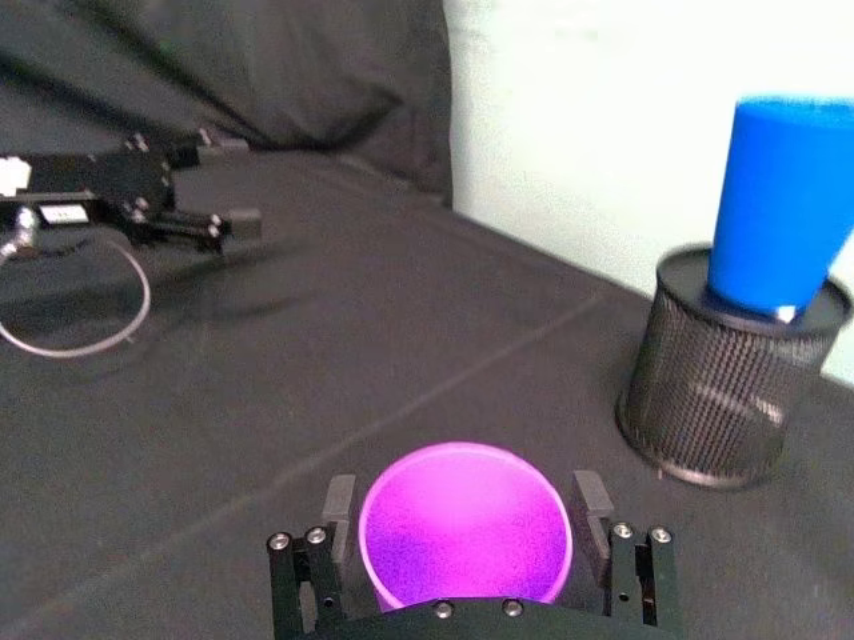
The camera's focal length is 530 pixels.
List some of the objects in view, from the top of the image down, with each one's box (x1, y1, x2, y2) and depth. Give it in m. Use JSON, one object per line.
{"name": "blue cup", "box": [709, 97, 854, 320], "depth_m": 0.206}
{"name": "black mesh pen holder", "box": [616, 249, 851, 488], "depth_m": 0.246}

